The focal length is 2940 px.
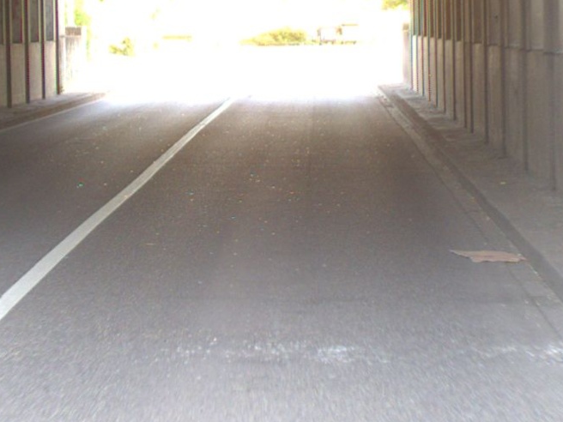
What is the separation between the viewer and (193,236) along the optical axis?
805 inches

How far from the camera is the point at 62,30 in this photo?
5606 cm

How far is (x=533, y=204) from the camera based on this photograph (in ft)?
72.6

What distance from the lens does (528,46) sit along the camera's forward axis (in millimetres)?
30456

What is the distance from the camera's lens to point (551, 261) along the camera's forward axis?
18379 mm

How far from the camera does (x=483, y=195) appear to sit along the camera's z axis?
25067 millimetres

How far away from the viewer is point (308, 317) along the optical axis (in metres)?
15.2
